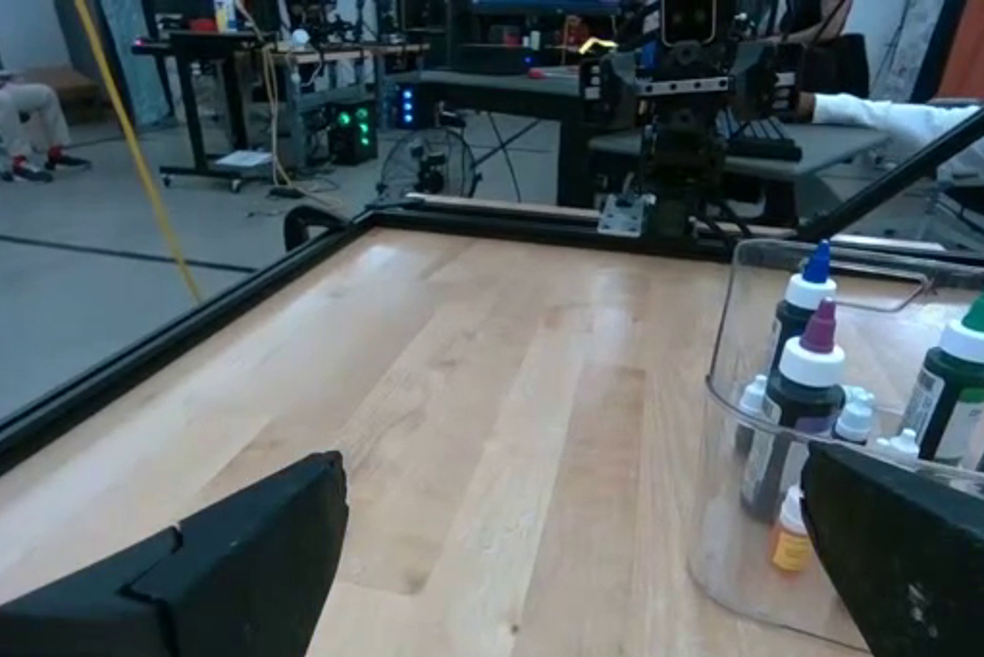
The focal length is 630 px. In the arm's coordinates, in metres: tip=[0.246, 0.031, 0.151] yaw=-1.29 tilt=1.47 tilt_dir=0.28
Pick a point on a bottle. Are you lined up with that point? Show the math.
Bottle: at (958, 376)
Going straight down, the gripper lands: below the image
Gap right in the image ≈ 0.223 m
Gap up in the image ≈ 0.193 m
Image right, in the arm's axes = (cos(yaw), sin(yaw)) = (cos(-1.29), sin(-1.29)) = (0.277, -0.961)
Image up, in the arm's axes = (-sin(yaw), cos(yaw)) = (0.961, 0.277)
Move = gap right × image right + gap up × image up = 0.223 × (0.277, -0.961) + 0.193 × (0.961, 0.277) = (0.247, -0.161) m
Target = tip + move = (0.246, 0.031) + (0.247, -0.161) = (0.493, -0.130) m
Distance to move = √(0.247² + (-0.161)²) = 0.295 m
Lined up (within 0.02 m)? 0.295 ≥ 0.02, so no
